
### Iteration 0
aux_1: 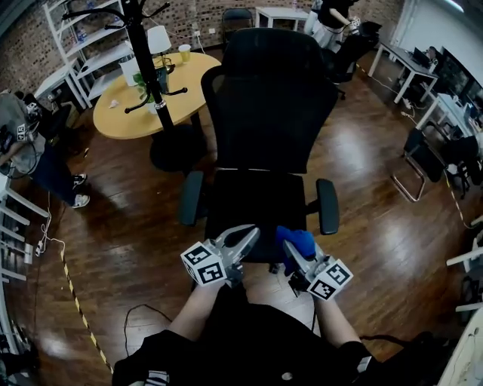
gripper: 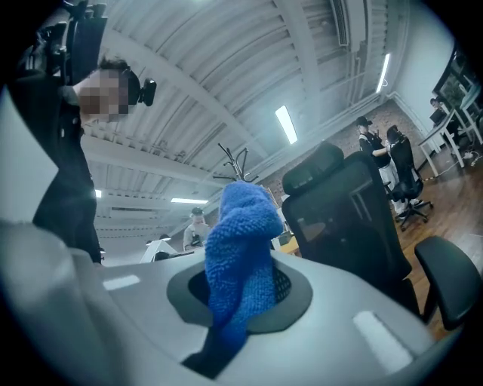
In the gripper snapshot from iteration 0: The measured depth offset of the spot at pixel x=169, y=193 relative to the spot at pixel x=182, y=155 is 1.0 metres.
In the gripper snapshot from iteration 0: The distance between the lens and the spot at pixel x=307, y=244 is 0.5 metres.

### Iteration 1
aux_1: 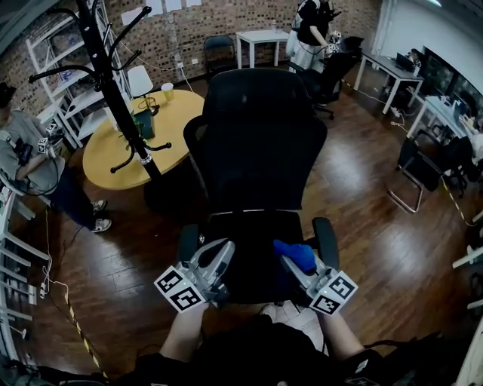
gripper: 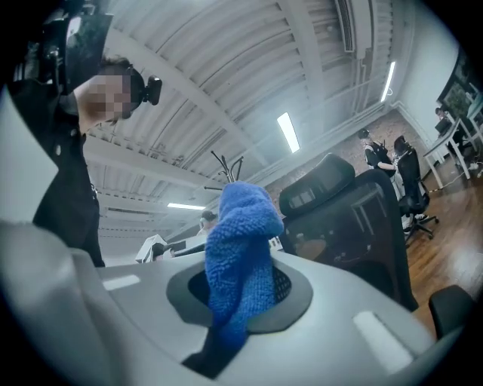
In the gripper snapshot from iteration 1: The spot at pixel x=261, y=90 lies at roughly 1.5 metres from the camera.
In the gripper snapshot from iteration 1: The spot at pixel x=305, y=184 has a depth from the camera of 0.5 metres.
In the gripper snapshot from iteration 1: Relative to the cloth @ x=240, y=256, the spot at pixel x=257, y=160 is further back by 2.8 metres.
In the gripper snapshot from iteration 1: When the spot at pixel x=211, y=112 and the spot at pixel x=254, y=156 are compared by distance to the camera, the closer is the spot at pixel x=211, y=112.
